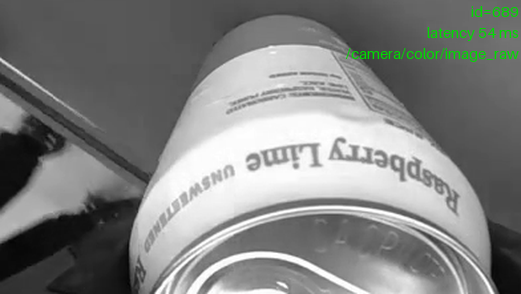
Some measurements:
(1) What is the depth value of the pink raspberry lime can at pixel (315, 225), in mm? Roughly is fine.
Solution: The camera is 63 mm from the pink raspberry lime can at pixel (315, 225).
